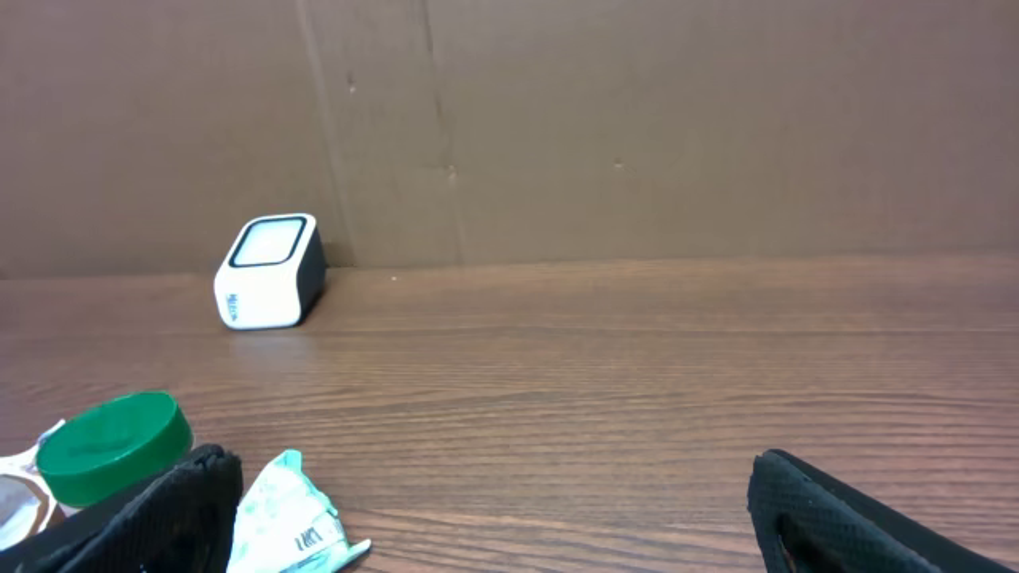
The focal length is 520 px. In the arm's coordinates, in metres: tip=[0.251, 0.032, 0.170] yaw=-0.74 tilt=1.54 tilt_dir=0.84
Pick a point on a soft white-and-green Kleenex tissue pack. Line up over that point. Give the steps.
Soft white-and-green Kleenex tissue pack: at (288, 527)
Where the gripper would land: below the image
Gap right in the image ≈ -0.134 m
Gap up in the image ≈ 0.119 m
Image right, in the arm's axes = (cos(yaw), sin(yaw)) = (cos(-0.74), sin(-0.74)) = (0.738, -0.674)
Image up, in the arm's axes = (-sin(yaw), cos(yaw)) = (0.674, 0.738)
Move = gap right · image right + gap up · image up = -0.134 · (0.738, -0.674) + 0.119 · (0.674, 0.738) = (-0.019, 0.178) m
Target = tip + move = (0.251, 0.032) + (-0.019, 0.178) = (0.232, 0.210) m
Distance to move = √((-0.019)² + 0.178²) = 0.179 m
Lined up already (within 0.02 m)? 0.179 ≥ 0.02, so no
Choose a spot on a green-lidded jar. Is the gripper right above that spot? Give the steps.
Green-lidded jar: at (124, 440)
Where the gripper would land: below the image
Gap right in the image ≈ -0.215 m
Gap up in the image ≈ 0.135 m
Image right, in the arm's axes = (cos(yaw), sin(yaw)) = (cos(-0.74), sin(-0.74)) = (0.738, -0.674)
Image up, in the arm's axes = (-sin(yaw), cos(yaw)) = (0.674, 0.738)
Move = gap right · image right + gap up · image up = -0.215 · (0.738, -0.674) + 0.135 · (0.674, 0.738) = (-0.068, 0.245) m
Target = tip + move = (0.251, 0.032) + (-0.068, 0.245) = (0.183, 0.277) m
Distance to move = √((-0.068)² + 0.245²) = 0.254 m
Lined up (within 0.02 m)? 0.254 ≥ 0.02, so no
